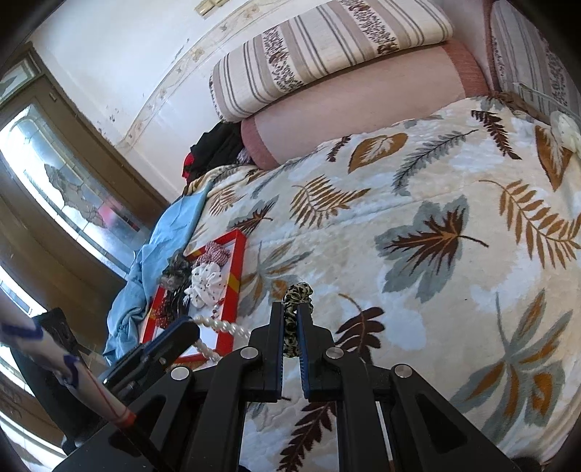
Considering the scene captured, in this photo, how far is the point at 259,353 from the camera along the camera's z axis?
76mm

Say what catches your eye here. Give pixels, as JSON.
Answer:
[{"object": "leopard-print hair tie", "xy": [296, 301]}, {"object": "glass pane", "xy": [54, 182]}]

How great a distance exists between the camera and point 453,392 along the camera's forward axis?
0.403 ft

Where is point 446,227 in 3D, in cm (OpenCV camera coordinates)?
(20.1, -3.0, 22.7)

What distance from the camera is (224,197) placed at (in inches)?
26.84

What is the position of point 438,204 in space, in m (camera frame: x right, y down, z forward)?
(0.210, -0.065, 0.253)

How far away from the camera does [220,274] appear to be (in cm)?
38.0

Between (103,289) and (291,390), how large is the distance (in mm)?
1189

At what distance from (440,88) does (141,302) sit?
0.971 m

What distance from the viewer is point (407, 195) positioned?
0.294 metres

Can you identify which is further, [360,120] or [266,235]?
[360,120]

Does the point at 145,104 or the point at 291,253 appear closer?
the point at 291,253

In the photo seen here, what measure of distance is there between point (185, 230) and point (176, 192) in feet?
2.758

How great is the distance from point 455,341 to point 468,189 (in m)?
0.211

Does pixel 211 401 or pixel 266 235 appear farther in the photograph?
pixel 266 235

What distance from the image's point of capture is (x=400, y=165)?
34.1 centimetres

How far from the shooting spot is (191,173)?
0.921 meters

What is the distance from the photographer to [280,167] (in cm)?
62.8
